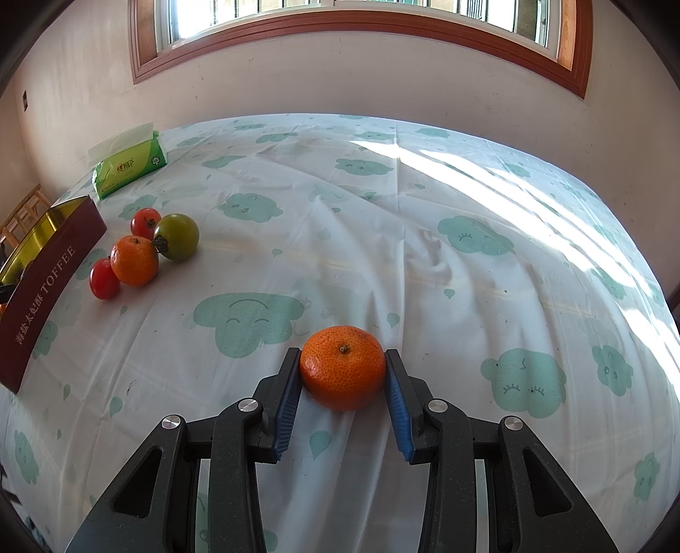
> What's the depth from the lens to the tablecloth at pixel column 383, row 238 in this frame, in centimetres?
The tablecloth at pixel column 383, row 238 is at a depth of 18.7 centimetres.
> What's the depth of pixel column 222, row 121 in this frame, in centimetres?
Pixel column 222, row 121 is at a depth of 45.6 centimetres.
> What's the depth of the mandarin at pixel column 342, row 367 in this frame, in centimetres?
The mandarin at pixel column 342, row 367 is at a depth of 9.8 centimetres.
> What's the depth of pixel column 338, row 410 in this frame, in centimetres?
Pixel column 338, row 410 is at a depth of 11.1 centimetres.
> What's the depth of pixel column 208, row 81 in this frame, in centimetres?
Pixel column 208, row 81 is at a depth of 56.5 centimetres.
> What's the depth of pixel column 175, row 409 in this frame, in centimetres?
Pixel column 175, row 409 is at a depth of 10.6 centimetres.
